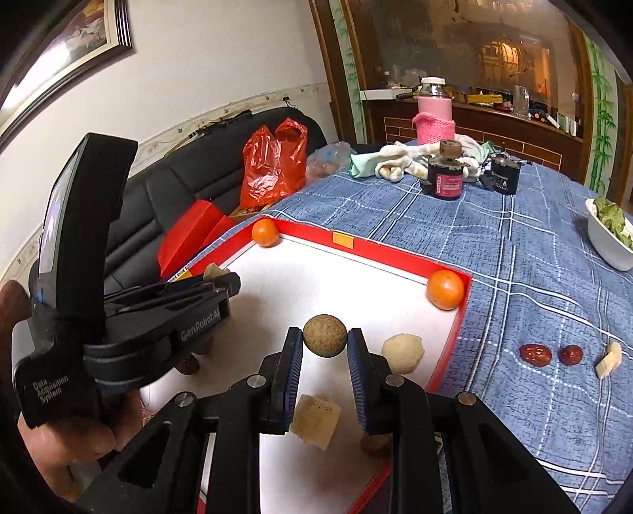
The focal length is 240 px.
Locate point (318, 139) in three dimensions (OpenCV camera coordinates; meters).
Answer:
(-0.029, -0.793, 1.310)

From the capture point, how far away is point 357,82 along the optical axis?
121.3 cm

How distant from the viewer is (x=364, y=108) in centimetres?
120.1

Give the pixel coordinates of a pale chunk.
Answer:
(609,359)

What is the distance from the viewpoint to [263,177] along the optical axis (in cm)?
82.4

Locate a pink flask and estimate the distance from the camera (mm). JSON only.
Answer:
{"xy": [434, 115], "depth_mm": 348}

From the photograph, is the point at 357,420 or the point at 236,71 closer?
the point at 357,420

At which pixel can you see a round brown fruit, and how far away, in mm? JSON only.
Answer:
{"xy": [325, 335], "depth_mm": 116}

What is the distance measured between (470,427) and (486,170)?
43.7 centimetres

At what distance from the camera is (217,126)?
104.5 centimetres

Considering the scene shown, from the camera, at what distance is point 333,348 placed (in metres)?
0.12

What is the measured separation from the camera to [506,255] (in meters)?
0.21

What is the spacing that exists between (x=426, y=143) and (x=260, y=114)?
1137 millimetres

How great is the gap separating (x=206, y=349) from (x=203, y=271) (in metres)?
0.11

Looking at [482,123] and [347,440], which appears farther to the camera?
[482,123]

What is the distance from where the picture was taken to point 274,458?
123mm

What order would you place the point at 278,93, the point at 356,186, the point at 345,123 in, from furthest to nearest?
the point at 345,123 → the point at 278,93 → the point at 356,186

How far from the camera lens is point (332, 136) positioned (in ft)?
5.44

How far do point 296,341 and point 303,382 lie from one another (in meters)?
0.08

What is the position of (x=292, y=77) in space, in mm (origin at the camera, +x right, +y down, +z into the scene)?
(-210, -1317, 1255)
